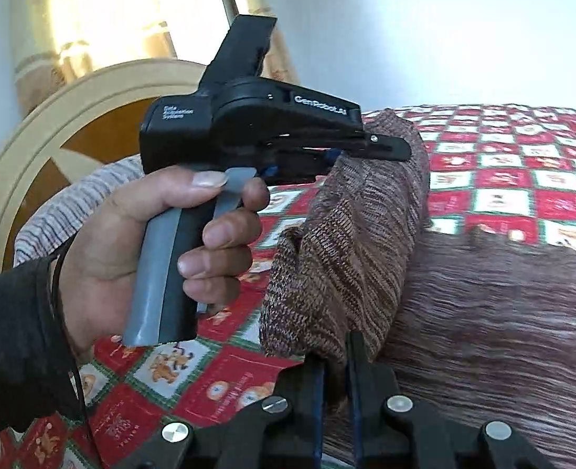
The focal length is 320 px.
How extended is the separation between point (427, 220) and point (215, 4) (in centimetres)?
192.5

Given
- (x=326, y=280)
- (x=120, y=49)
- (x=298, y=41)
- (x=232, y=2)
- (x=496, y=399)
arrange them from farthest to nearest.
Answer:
1. (x=298, y=41)
2. (x=232, y=2)
3. (x=120, y=49)
4. (x=496, y=399)
5. (x=326, y=280)

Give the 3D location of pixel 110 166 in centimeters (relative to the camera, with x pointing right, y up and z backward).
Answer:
(-53.0, 20.5, -84.1)

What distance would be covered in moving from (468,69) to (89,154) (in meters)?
2.02

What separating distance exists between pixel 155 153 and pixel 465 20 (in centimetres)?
207.8

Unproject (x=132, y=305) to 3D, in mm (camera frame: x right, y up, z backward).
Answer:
(-85, -36, -157)

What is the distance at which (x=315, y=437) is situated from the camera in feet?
0.23

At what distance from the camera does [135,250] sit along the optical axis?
0.544 ft

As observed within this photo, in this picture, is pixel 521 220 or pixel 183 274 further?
pixel 521 220

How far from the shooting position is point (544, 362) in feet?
0.52

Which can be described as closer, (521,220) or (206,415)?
(206,415)

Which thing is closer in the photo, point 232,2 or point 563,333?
point 563,333

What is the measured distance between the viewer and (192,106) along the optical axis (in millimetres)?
152

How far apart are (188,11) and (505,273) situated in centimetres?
192.8

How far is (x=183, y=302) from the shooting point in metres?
0.16

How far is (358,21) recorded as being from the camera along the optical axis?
1693 millimetres

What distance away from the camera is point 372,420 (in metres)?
0.07

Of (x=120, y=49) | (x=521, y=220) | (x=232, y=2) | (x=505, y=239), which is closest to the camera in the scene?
(x=505, y=239)

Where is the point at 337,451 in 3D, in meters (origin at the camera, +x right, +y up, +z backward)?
(0.028, -0.140, -0.172)

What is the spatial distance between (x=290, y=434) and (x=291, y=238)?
9.2 cm

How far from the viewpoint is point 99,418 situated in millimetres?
249

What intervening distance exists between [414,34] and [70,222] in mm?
1984

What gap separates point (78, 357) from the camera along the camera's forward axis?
0.17 m
